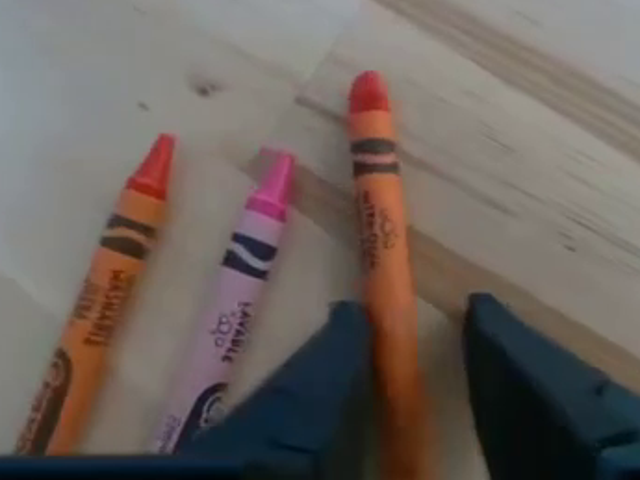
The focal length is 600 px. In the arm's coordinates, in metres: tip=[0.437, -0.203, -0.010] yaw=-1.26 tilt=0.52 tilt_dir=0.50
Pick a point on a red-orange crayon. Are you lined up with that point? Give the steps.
Red-orange crayon: at (381, 227)
Going straight down, the gripper lands at: (428, 328)
Gap right in the image ≈ -0.006 m
Gap up in the image ≈ 0.016 m
Image right, in the arm's axes = (cos(yaw), sin(yaw)) = (cos(-1.26), sin(-1.26)) = (0.306, -0.952)
Image up, in the arm's axes = (-sin(yaw), cos(yaw)) = (0.952, 0.306)
Move = gap right × image right + gap up × image up = -0.006 × (0.306, -0.952) + 0.016 × (0.952, 0.306) = (0.013, 0.011) m
New position = tip + move = (0.437, -0.203) + (0.013, 0.011) = (0.450, -0.192) m
Distance to move = √(0.013² + 0.011²) = 0.017 m
Lined up (within 0.02 m)? 0.017 < 0.02, so yes
